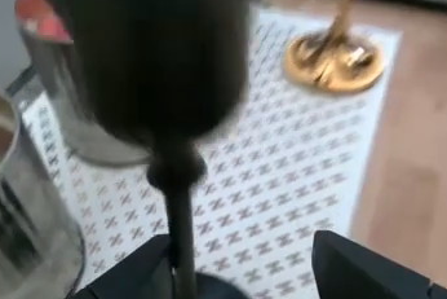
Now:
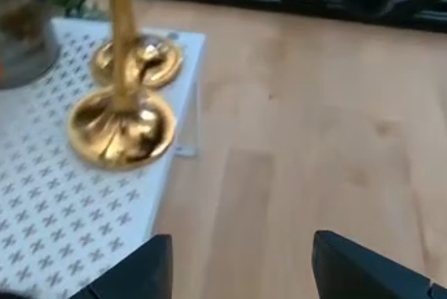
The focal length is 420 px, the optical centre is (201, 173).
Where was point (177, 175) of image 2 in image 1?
hidden
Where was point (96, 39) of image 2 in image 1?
[282, 29]
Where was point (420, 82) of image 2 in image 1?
out of view
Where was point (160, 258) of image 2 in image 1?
on the gripper
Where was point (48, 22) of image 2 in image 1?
[245, 8]
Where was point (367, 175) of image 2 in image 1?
out of view
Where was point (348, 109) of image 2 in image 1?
out of view
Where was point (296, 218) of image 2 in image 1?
out of view
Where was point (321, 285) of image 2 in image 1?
on the gripper
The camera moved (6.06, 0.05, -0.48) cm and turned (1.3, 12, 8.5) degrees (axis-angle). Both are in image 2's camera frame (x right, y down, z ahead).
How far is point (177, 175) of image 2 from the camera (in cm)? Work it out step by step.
Match in image 1: hidden, so can't triangulate
Depth by eye ≈ 41.7 cm
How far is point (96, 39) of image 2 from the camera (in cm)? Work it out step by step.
Match in image 1: (282, 29)
Lens distortion: small
Without the rotation = (282, 29) rotated by (-1.3, -12, -8.5) degrees = (172, 38)
Disparity in x = 172 - 96 = 76 px
Pixels from centre = 172 - 201 = -29 px
Depth = (focal length × move right - pixels from centre × move ahead) / disparity = (420 × 6.06 - (-29) × (-0.48)) / 76 = (2545.2 - 13.92) / 76 = 2531.28 / 76 = 33.3 cm
